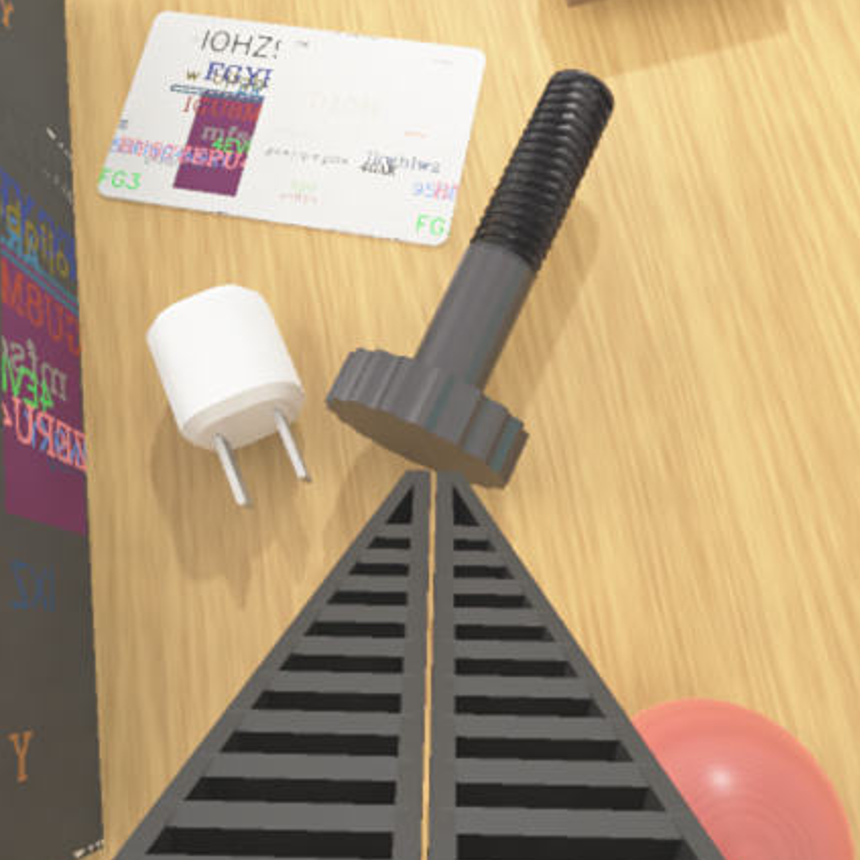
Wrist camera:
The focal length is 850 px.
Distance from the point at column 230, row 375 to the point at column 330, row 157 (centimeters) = 7 centimeters
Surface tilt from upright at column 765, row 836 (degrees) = 79 deg
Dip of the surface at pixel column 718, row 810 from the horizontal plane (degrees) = 23 deg
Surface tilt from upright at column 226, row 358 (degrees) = 87 deg
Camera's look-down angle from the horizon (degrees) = 75 deg
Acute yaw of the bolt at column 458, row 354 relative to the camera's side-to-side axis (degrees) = 65 deg
